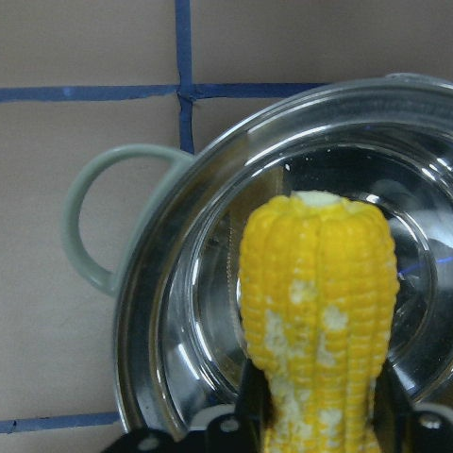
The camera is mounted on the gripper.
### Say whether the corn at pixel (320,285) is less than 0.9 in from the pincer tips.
no

